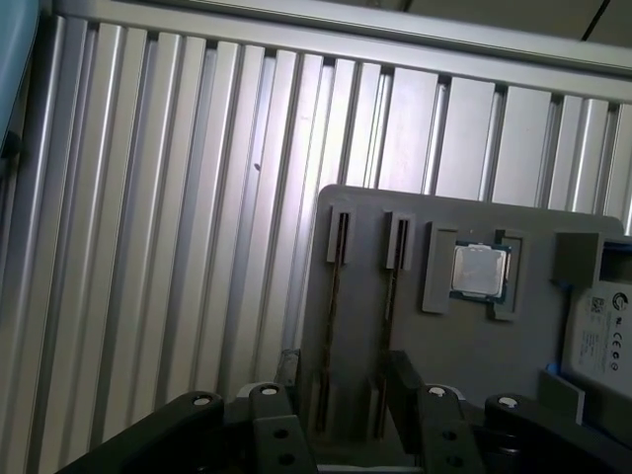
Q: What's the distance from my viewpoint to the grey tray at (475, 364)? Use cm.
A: 25.8 cm
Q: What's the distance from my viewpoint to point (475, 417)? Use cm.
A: 10.3 cm
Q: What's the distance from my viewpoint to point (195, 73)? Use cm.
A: 26.0 cm
